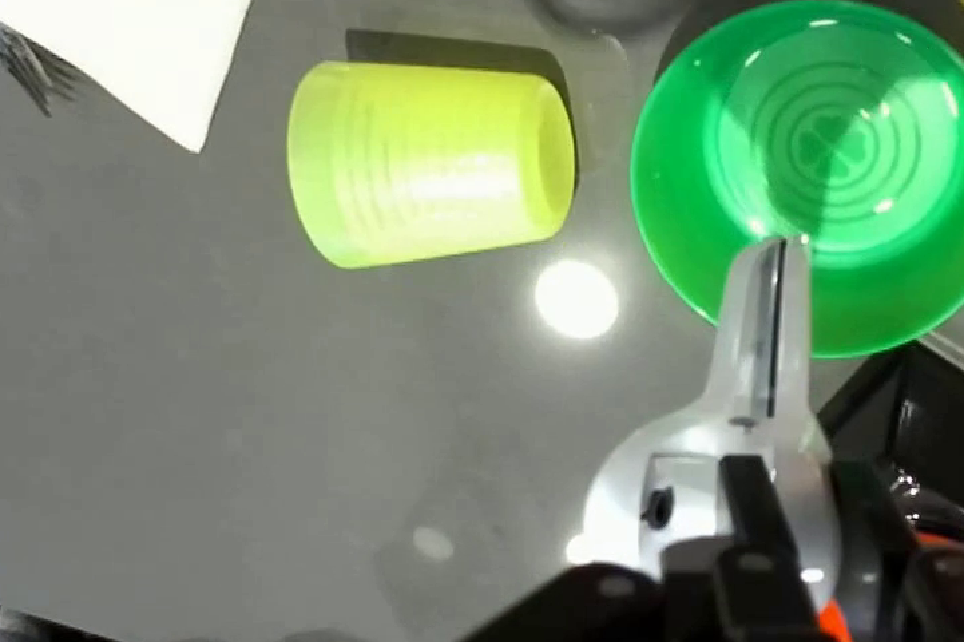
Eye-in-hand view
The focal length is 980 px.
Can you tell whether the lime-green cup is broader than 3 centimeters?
yes
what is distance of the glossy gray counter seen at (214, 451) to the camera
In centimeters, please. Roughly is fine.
58 centimeters
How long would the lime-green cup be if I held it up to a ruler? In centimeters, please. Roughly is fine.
10 centimeters
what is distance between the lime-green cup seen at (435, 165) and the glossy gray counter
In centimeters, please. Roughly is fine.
32 centimeters
